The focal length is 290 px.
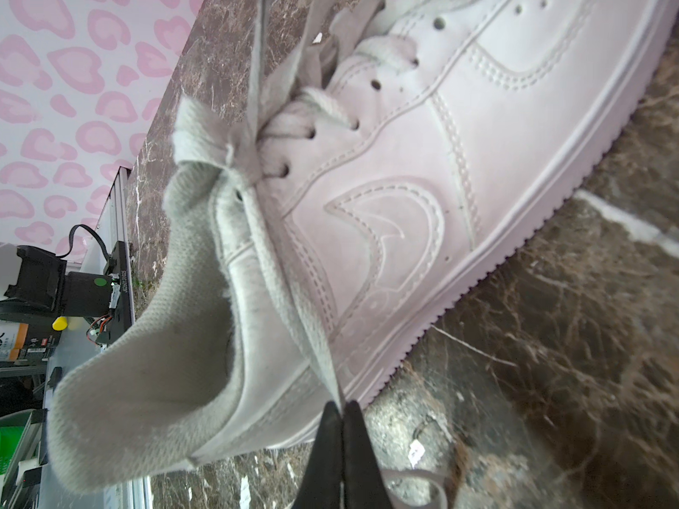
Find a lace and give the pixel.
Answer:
(287, 282)

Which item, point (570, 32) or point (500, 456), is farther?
point (500, 456)

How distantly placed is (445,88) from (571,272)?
0.081 meters

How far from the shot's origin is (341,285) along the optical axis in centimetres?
8.8

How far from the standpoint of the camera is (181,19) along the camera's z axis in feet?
1.754

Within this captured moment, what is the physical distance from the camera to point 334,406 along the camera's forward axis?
88 mm

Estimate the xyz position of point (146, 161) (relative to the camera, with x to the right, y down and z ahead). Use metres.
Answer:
(-0.352, -0.158, 0.523)

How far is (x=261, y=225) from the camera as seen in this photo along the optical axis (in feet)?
0.252

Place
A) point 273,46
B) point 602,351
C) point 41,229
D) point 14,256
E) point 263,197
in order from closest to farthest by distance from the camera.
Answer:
point 263,197 → point 602,351 → point 273,46 → point 14,256 → point 41,229

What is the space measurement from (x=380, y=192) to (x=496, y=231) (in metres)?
0.045

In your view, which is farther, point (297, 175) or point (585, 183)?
point (585, 183)

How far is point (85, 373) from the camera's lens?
10.3cm

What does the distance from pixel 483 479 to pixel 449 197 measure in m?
0.109

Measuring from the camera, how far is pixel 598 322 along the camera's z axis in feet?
0.334

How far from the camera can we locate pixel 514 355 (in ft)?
0.381

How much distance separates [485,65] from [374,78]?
3.4cm

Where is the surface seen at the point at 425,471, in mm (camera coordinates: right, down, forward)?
(39, 93, 130)

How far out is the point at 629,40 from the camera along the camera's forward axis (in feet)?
0.282
